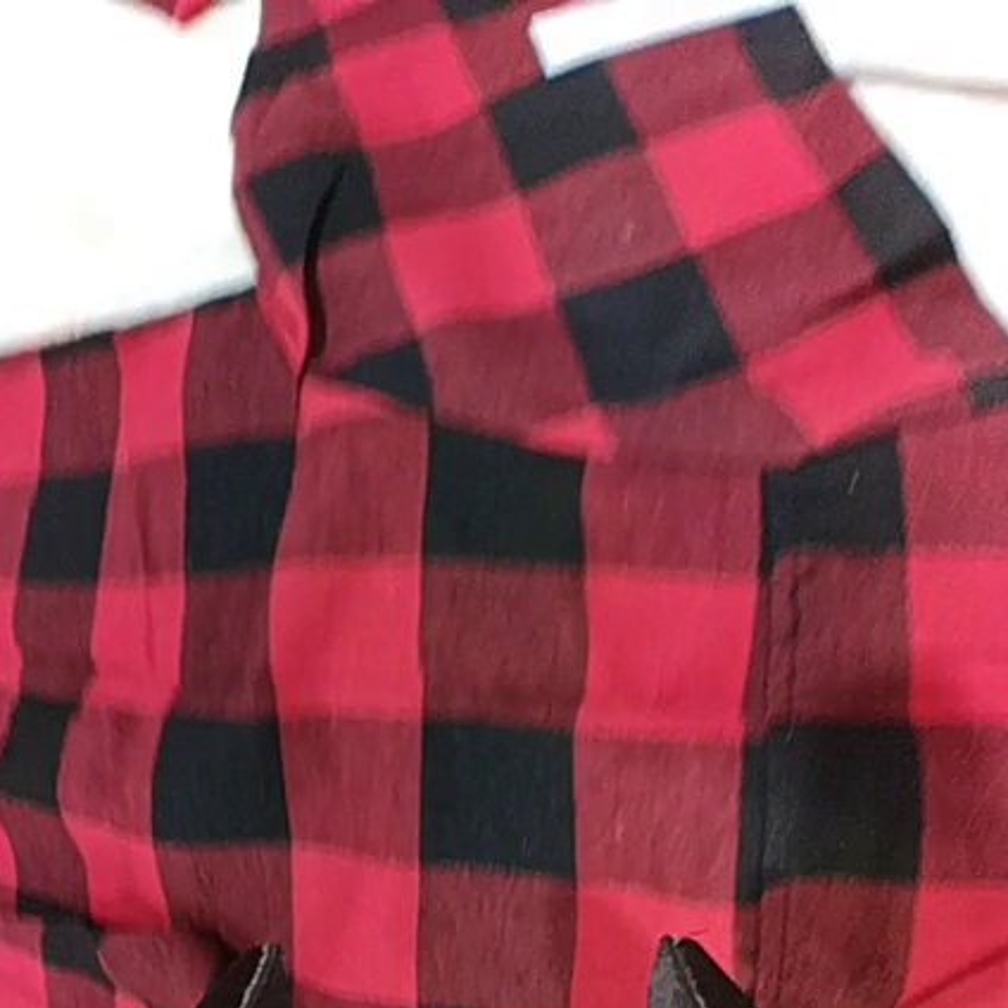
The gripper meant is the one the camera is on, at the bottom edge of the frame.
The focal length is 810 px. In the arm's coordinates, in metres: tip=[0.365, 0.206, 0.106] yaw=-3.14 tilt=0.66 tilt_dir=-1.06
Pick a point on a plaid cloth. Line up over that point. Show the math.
Plaid cloth: at (517, 595)
Where the gripper would land: (603, 848)
Offset right in the image ~ -0.020 m
Offset up in the image ~ 0.058 m
Image right, in the arm's axes = (cos(yaw), sin(yaw)) = (cos(-3.14), sin(-3.14)) = (-1.000, -0.002)
Image up, in the arm's axes = (-sin(yaw), cos(yaw)) = (0.002, -1.000)
Move = offset right * image right + offset up * image up = -0.020 * (-1.000, -0.002) + 0.058 * (0.002, -1.000) = (0.020, -0.058) m
Target = tip + move = (0.365, 0.206) + (0.020, -0.058) = (0.385, 0.148) m
Length of the move = sqrt(0.020**2 + (-0.058)**2) = 0.061 m
Already lined up (within 0.02 m)? 0.061 >= 0.02, so no
